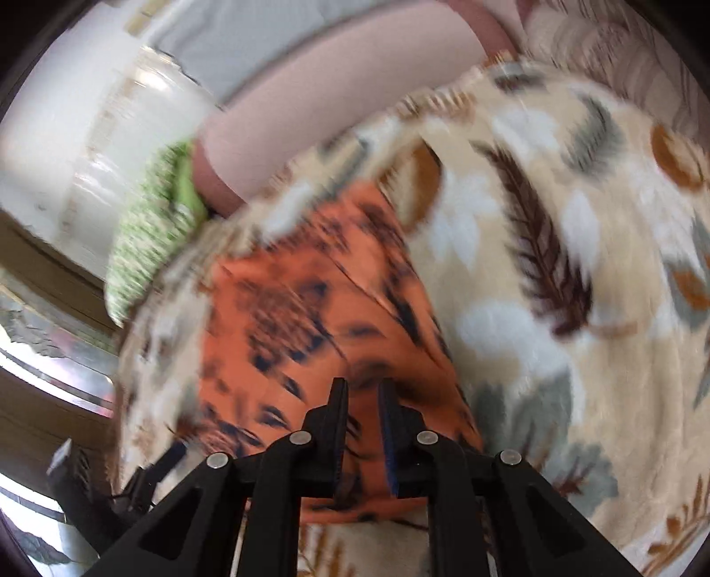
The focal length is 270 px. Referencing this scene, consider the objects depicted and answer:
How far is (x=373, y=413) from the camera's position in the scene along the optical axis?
0.455 feet

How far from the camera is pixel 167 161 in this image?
0.52 metres

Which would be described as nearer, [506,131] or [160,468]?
[160,468]

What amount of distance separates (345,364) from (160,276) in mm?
620

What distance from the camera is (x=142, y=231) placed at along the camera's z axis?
47.3cm

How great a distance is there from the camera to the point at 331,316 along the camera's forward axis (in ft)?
0.55

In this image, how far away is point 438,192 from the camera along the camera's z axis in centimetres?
24.6

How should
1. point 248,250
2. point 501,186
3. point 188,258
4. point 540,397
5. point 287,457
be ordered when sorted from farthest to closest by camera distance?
point 188,258
point 248,250
point 501,186
point 540,397
point 287,457

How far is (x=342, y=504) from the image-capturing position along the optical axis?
129 mm

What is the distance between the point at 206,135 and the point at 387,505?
0.73m

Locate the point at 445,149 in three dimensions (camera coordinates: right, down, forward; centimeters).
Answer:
(9.8, -18.9, 26.5)

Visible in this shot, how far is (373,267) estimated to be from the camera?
0.18 m

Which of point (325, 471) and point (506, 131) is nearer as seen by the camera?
point (325, 471)

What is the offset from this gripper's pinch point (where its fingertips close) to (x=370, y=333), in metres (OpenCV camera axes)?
(0.005, -0.025, 0.024)

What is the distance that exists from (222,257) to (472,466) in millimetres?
499

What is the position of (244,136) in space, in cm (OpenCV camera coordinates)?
(-23.8, -36.4, 43.9)

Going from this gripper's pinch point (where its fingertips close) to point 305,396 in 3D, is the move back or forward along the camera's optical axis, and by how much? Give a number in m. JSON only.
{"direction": "forward", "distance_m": 0.032}

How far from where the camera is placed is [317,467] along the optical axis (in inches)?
2.75

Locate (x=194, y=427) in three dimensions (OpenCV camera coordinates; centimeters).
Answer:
(-22.0, 15.1, 29.0)

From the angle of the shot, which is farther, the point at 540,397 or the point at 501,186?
the point at 501,186

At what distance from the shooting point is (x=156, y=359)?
439 mm

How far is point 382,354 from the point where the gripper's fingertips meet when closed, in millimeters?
24

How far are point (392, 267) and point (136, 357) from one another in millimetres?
710

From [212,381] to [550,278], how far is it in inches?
10.89

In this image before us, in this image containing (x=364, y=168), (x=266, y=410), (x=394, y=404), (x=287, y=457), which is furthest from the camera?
(x=364, y=168)

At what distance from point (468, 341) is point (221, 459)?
0.15m

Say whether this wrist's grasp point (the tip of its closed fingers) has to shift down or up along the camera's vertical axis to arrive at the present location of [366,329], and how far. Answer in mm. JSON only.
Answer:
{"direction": "up", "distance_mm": 27}
